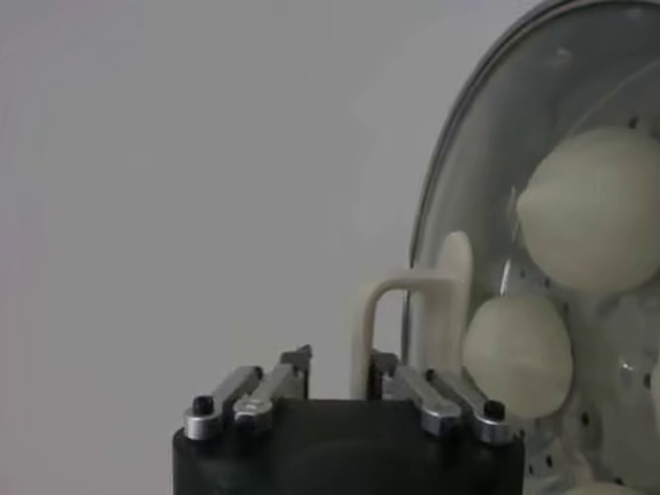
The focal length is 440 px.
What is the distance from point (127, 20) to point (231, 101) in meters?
0.130

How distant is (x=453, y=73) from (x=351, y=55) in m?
0.110

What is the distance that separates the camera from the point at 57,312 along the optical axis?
47.6 centimetres

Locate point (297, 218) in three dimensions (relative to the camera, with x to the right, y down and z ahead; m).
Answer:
(-0.035, -0.031, 0.480)

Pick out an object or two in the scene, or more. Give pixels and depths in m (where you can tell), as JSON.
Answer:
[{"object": "steamed baozi", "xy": [598, 209], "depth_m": 0.189}, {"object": "cover", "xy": [492, 162]}]

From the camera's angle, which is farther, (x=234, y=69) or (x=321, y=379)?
(x=321, y=379)

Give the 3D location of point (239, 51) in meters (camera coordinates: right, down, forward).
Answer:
(-0.093, -0.201, 0.453)

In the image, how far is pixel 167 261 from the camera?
0.476 m

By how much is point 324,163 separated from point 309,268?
0.376 ft

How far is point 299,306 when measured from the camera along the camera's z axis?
19.32 inches

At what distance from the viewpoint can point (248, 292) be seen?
485 millimetres

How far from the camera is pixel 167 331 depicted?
484mm

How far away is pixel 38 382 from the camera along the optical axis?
483 mm

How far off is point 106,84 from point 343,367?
39.6cm

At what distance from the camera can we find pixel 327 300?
0.492 meters

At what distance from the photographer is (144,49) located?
0.447m
